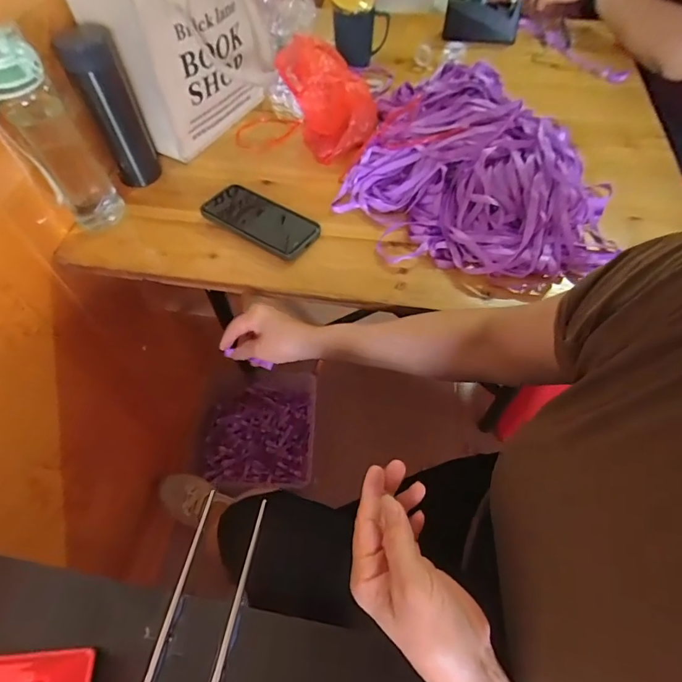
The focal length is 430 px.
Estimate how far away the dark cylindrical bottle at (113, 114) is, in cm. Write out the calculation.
Endpoints: (74, 25), (153, 183)
Real size ≈ 24.5 cm
Size in pixels = √((153 − 74)² + (183 − 25)²) = 177 px
Depth = focal length × real size / size in pixels = 430 × 24.5 / 177 = 59.5 cm
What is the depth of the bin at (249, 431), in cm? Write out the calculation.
Endpoints: (257, 372), (257, 489)
Real size ≈ 30.4 cm
Size in pixels = 489 − 372 = 117 px
Depth = focal length × real size / size in pixels = 430 × 30.4 / 117 = 111.7 cm
